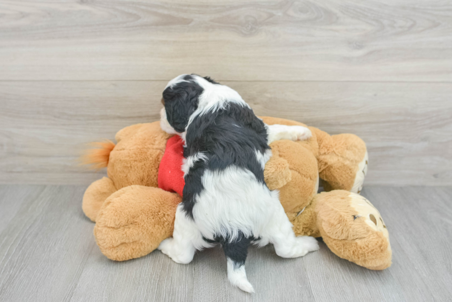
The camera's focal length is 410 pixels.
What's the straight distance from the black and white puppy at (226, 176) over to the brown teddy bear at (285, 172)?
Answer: ~3.3 inches.
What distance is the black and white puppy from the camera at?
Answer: ~19.7 inches.
